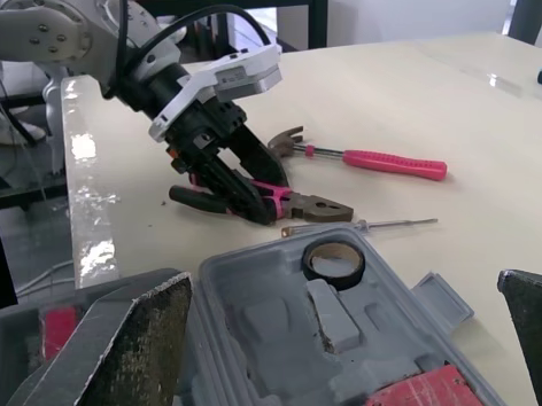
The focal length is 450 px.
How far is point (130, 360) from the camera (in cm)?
6.9
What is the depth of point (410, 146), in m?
0.500
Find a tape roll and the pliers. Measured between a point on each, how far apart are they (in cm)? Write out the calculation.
Tape roll: at (334, 262), depth ≈ 32.6 cm
Pliers: at (286, 204), depth ≈ 37.6 cm
Offset in the image plane ≈ 6.0 cm
Depth offset = 37.6 − 32.6 = 5.0 cm
Straight-line distance = √(offset in the image plane² + depth offset²) = √(6.0² + 5.0²) = 7.8 cm
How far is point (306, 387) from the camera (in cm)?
24.5
